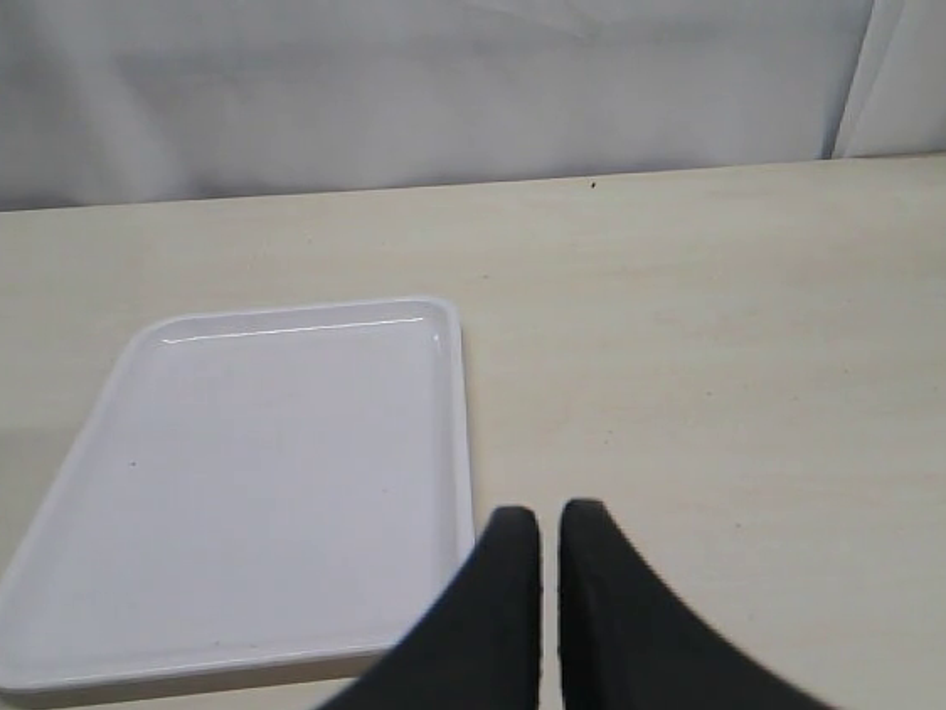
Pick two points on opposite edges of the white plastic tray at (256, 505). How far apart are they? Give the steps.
Real size ≈ 19.6 cm
Opposite edges: (39, 509), (469, 474)
Apparent size = √((469 − 39)² + (509 − 474)²) = 431 px
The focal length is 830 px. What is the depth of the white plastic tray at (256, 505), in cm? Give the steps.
Depth = focal length × real size ÷ apparent size = 830 × 19.6 ÷ 431 = 37.7 cm
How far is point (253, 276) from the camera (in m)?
0.57
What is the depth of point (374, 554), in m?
0.36
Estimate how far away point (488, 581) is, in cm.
9.0
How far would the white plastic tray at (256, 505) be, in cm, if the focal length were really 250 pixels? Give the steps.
Depth = focal length × real size ÷ apparent size = 250 × 19.6 ÷ 431 = 11.4 cm
